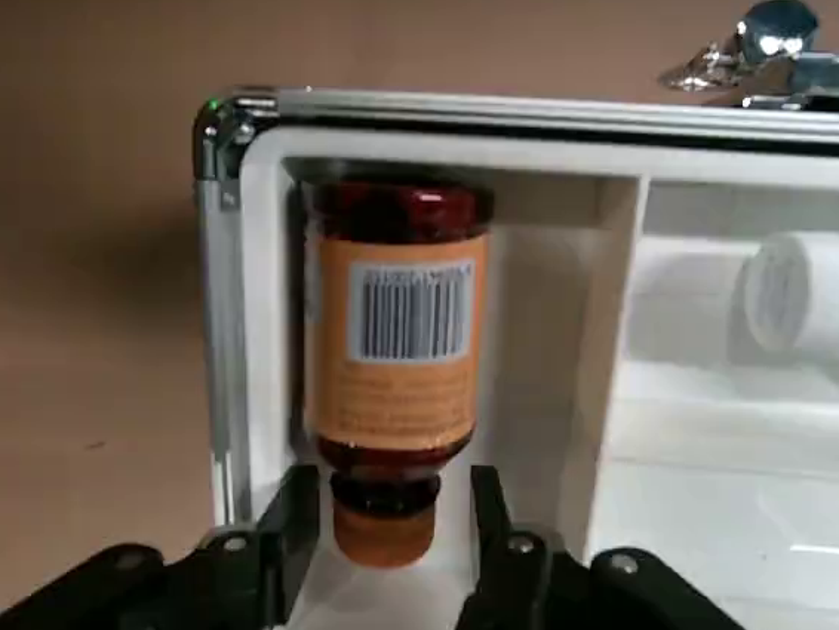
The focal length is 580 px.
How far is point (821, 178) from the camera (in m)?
0.115
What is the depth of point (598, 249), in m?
0.154
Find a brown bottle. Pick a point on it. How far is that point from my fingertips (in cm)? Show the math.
Where the fingertips would meet: pixel (394, 494), depth ≈ 15.6 cm
Brown bottle: pixel (395, 239), depth ≈ 11.9 cm
Ahead = object depth - fingertip depth = 11.9 - 15.6 = -3.7 cm
Right of the fingertips ≈ 0.2 cm
Down from the fingertips ≈ -6.5 cm
Total distance = √(ahead² + right² + down²) = √((-3.7)² + 0.2² + (-6.5)²) = 7.5 cm
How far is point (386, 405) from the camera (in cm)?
13.0
